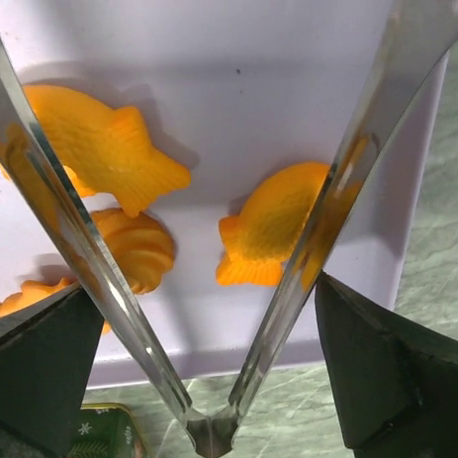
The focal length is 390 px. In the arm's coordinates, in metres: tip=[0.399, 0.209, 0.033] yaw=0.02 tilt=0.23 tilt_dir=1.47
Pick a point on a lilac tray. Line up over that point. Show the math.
Lilac tray: at (244, 86)
Where the gripper would land: (208, 256)
Offset right in the image ~ 0.013 m
Offset up in the image ~ 0.069 m
Image right, in the arm's axes = (cos(yaw), sin(yaw)) = (cos(0.02), sin(0.02)) = (1.000, 0.020)
Image up, in the arm's axes = (-sin(yaw), cos(yaw)) = (-0.020, 1.000)
Move = offset right * image right + offset up * image up = 0.013 * (1.000, 0.020) + 0.069 * (-0.020, 1.000) = (0.012, 0.069) m
Target = tip + move = (0.399, 0.209) + (0.012, 0.069) = (0.411, 0.278) m
Length of the move = sqrt(0.012**2 + 0.069**2) = 0.070 m
Already lined up (within 0.02 m)? 0.070 >= 0.02, so no
